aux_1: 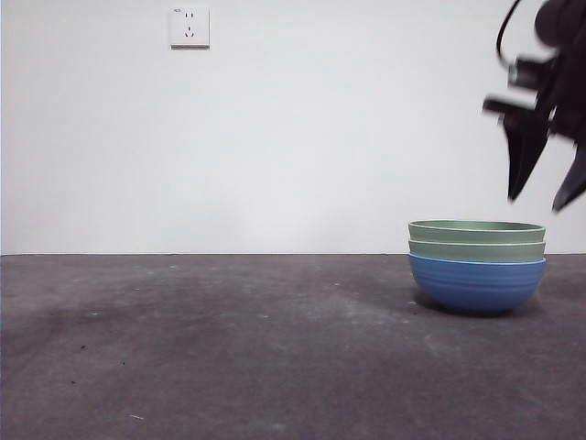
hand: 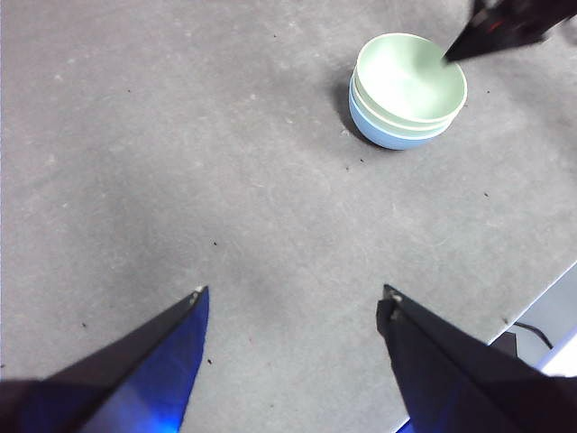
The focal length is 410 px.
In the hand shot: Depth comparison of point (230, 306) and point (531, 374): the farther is point (230, 306).
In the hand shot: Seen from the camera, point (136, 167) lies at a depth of 48 cm.
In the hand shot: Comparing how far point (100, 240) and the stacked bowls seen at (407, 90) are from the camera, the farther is the stacked bowls seen at (407, 90).
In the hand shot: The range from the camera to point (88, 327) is 39 cm.
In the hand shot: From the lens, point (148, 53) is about 56 cm away.
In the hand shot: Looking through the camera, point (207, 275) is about 43 cm away.
